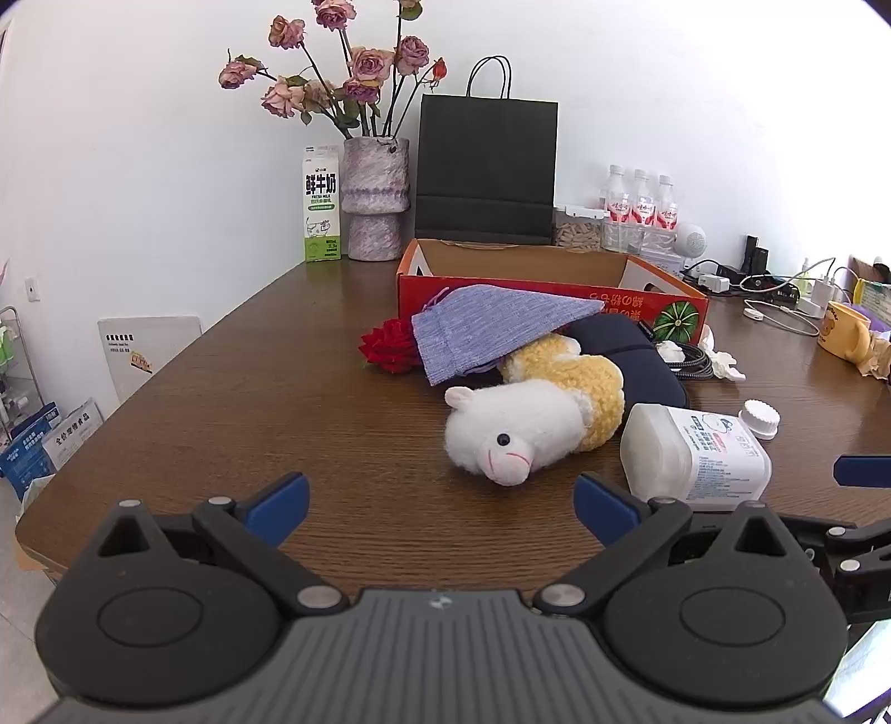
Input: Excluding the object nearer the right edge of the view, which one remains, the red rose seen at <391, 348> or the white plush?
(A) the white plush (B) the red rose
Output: B
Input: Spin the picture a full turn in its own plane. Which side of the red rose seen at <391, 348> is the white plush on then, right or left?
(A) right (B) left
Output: A
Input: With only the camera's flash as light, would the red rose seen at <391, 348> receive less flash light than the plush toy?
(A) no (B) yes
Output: B
